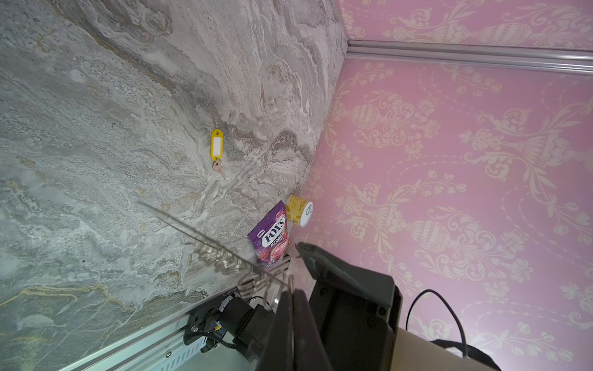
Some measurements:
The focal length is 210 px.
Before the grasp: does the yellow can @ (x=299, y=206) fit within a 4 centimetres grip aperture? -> nope
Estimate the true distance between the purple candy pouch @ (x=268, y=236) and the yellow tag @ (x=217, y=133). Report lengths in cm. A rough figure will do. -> approximately 29 centimetres
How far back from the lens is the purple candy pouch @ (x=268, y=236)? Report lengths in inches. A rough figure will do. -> approximately 21 inches
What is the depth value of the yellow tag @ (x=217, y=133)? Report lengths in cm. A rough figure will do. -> approximately 34 centimetres
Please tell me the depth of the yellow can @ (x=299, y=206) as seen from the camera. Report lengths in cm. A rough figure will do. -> approximately 59 centimetres
